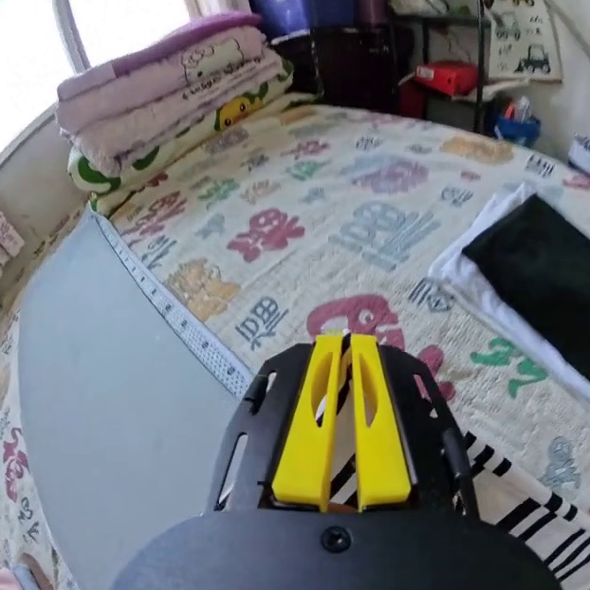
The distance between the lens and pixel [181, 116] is 99.4 cm.
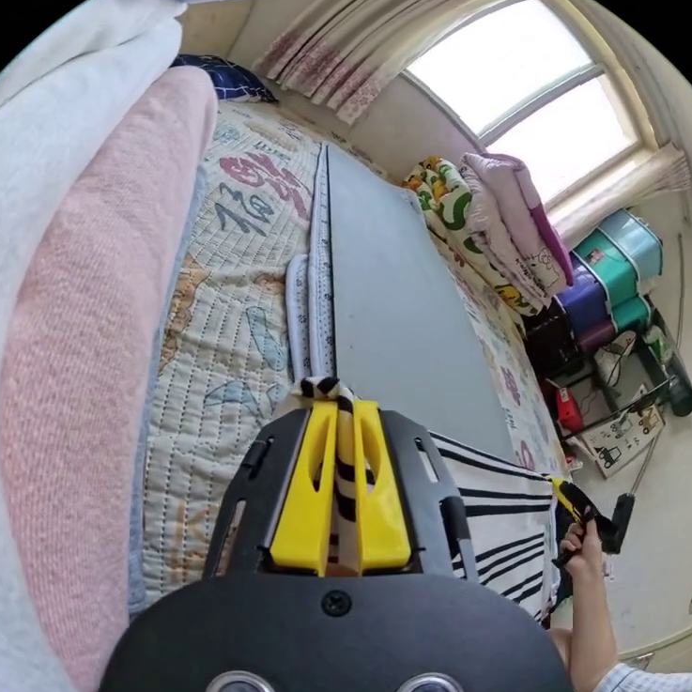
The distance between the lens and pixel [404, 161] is 174.0 cm.
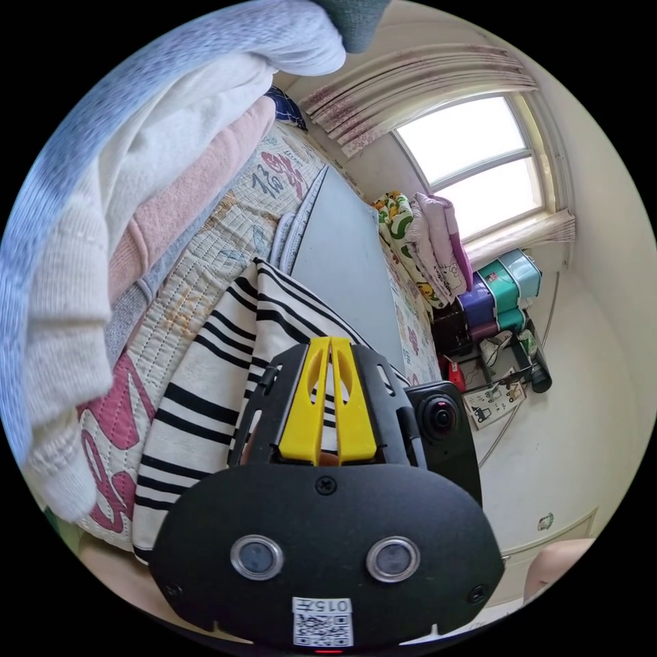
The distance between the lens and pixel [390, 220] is 138.7 cm.
